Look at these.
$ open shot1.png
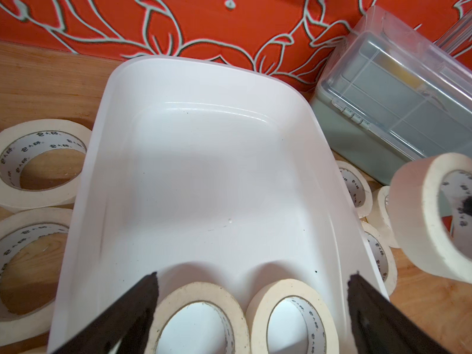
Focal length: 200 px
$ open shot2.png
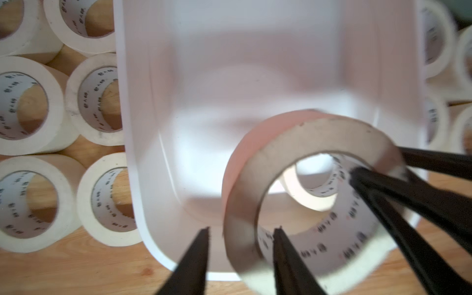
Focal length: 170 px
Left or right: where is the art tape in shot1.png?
right
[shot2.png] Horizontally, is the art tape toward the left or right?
left
